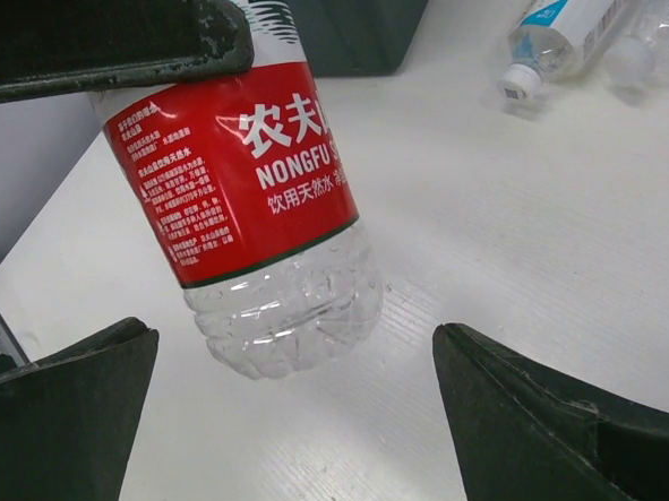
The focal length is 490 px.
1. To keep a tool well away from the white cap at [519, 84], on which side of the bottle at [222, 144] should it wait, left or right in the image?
left
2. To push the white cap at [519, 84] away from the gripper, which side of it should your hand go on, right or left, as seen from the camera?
left
